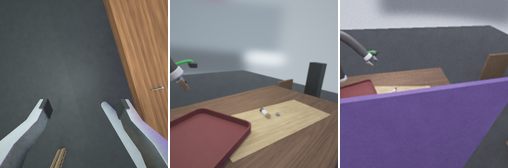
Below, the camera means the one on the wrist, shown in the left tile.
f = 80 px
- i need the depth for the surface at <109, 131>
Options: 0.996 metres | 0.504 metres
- 0.996 metres
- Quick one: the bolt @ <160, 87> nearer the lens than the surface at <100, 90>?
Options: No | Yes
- Yes
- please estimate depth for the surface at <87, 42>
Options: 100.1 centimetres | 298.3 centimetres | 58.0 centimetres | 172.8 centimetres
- 100.1 centimetres
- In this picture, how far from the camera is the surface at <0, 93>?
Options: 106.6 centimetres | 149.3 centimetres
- 106.6 centimetres
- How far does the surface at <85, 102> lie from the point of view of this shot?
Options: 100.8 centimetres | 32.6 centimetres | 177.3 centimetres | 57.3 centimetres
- 100.8 centimetres
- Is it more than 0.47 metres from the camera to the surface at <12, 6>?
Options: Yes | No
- Yes
